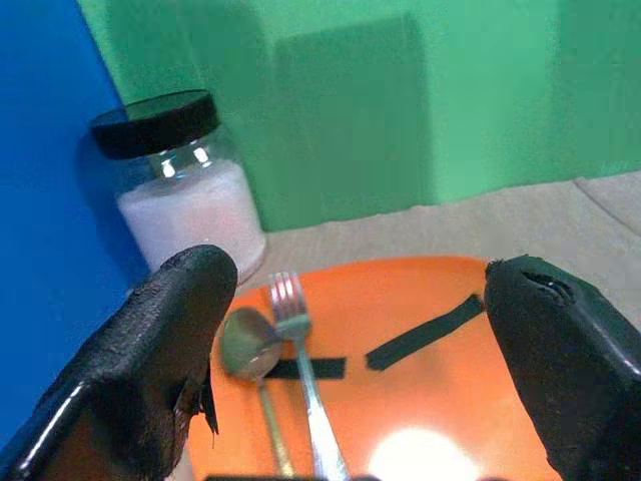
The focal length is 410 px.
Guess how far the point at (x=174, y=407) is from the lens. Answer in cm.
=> 7.1 centimeters
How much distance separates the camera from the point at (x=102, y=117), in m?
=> 0.325 meters
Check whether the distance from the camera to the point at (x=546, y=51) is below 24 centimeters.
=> No
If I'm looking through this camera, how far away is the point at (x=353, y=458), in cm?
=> 21.4 centimeters
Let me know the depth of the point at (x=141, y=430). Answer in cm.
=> 6.4 centimeters
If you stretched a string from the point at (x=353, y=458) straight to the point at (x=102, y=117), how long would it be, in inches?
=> 12.2 inches
